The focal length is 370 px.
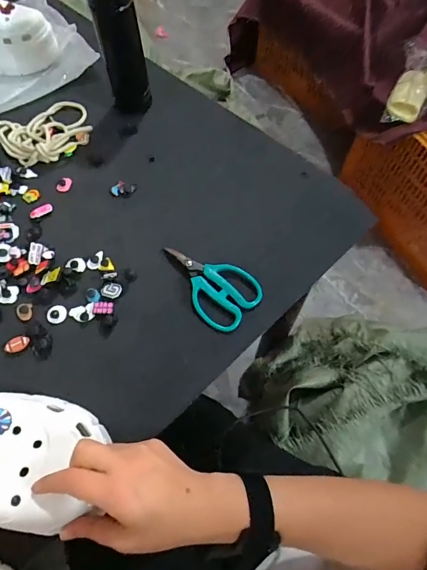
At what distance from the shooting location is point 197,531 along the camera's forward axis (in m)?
0.302

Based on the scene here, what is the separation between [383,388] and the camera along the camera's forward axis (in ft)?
2.665

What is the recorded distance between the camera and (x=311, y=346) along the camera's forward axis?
90.8 cm

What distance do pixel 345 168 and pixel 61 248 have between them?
4.103 feet

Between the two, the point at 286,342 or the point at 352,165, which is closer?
the point at 286,342

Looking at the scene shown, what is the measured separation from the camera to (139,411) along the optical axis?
0.415m

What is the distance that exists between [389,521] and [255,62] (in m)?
2.142

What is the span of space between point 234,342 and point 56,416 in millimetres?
208

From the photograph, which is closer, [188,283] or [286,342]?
[188,283]

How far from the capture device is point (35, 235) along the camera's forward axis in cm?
53.8

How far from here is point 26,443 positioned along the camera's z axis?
0.345 m

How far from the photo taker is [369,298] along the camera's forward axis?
1278 millimetres

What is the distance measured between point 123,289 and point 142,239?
0.265ft

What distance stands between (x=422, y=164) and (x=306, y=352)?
78.3 centimetres

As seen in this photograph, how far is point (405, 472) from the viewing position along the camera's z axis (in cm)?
81.7

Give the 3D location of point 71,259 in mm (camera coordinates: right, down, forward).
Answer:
(-196, -36, 516)

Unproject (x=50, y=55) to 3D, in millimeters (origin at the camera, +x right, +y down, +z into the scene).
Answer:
(-303, -427, 694)

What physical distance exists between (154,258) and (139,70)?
0.327 meters

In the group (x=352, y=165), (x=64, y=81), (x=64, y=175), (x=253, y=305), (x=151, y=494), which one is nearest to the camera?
(x=151, y=494)

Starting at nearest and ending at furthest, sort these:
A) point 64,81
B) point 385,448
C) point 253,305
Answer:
point 253,305 < point 64,81 < point 385,448

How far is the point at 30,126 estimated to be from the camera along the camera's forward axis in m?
0.638

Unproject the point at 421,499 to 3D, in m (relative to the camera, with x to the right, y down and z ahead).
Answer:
(0.186, 0.192, 0.333)

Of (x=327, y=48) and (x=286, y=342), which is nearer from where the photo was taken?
(x=286, y=342)
